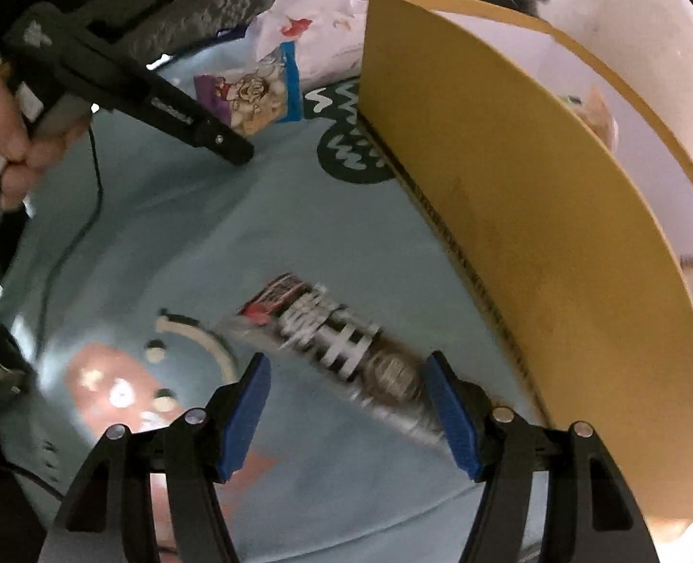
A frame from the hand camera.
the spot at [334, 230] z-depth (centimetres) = 18
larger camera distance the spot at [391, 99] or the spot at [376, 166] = spot at [376, 166]
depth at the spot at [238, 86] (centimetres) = 14
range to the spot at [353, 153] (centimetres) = 20
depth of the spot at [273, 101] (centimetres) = 15
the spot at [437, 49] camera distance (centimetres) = 10
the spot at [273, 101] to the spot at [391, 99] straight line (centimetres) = 7
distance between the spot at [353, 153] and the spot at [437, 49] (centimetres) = 11
